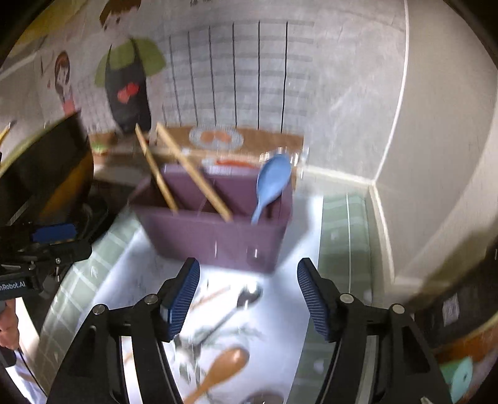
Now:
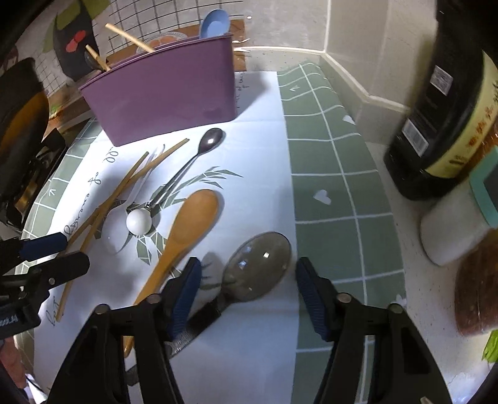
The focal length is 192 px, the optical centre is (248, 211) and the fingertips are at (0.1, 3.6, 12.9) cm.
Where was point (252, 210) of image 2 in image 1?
[266, 370]
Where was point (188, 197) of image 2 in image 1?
[224, 348]
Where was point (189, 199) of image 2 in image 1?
[225, 350]
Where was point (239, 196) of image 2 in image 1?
[260, 357]
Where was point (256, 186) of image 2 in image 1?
[274, 351]
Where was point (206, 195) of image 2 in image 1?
[237, 350]
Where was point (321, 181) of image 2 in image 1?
[323, 354]
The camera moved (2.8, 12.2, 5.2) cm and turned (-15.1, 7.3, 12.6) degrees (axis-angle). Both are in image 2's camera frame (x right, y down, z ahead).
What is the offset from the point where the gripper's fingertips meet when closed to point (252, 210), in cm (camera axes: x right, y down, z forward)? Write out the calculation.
In image 1: (266, 370)
Lens distortion: too large to triangulate
Depth ≈ 15.0 cm
Right of the camera = (x - centre x) × depth / focal length = (252 - 248) × 15.0 / 192 = 0.3 cm
Down from the camera = (y - centre y) × depth / focal length = (210 - 211) × 15.0 / 192 = -0.1 cm
From the fingertips = (right, down, depth) - fingertips = (0.3, -0.1, 15.0) - (0.1, 3.6, 12.9) = (0.2, -3.7, 2.1) cm
Is that point where the fingertips would close? no
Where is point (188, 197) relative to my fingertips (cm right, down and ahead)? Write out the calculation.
In image 1: (224, 348)
Lens distortion: too large to triangulate
Depth ≈ 15.0 cm
Right of the camera ≈ -4.9 cm
Down from the camera ≈ -1.1 cm
From the fingertips = (right, down, depth) - fingertips = (-4.9, -1.1, 15.0) - (0.1, 3.6, 12.9) = (-5.0, -4.7, 2.1) cm
Is that point where the fingertips would close? no
